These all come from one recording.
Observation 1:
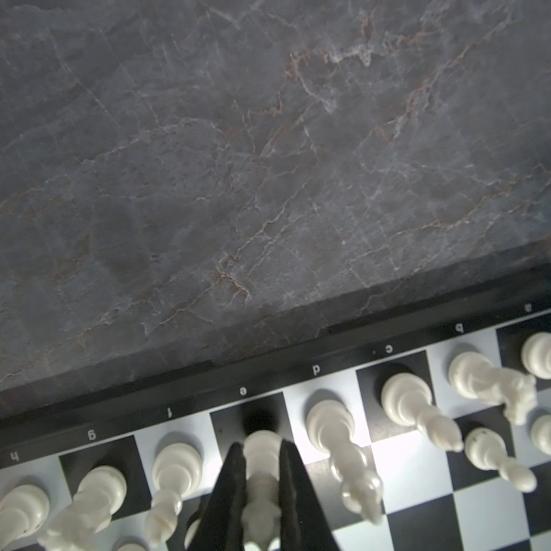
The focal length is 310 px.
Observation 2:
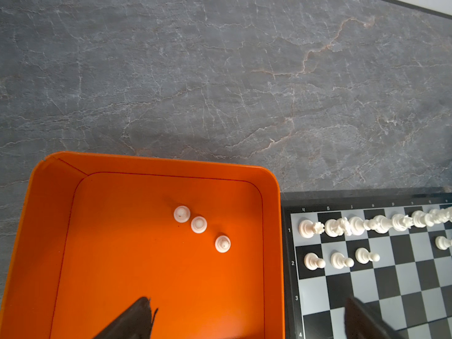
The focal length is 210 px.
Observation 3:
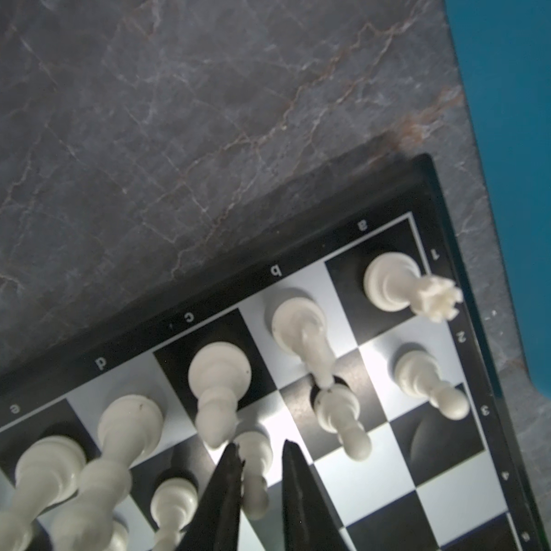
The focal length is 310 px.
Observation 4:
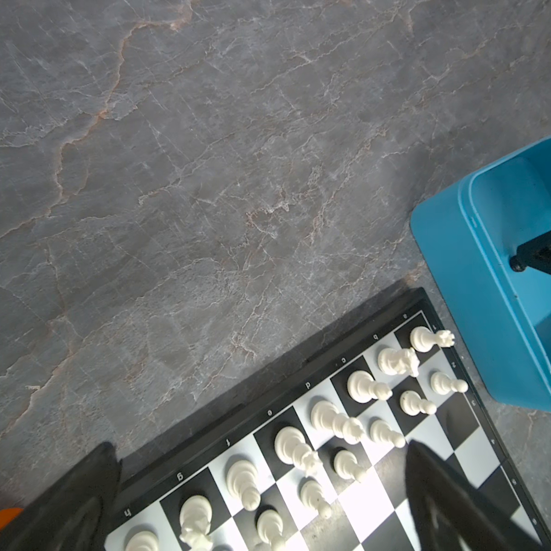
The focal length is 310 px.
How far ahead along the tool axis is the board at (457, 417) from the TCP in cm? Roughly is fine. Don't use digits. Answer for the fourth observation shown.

Ten centimetres

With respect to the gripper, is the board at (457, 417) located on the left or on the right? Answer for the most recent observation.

Right

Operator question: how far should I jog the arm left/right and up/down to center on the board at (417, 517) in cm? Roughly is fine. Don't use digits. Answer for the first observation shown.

Seven centimetres to the right / six centimetres down

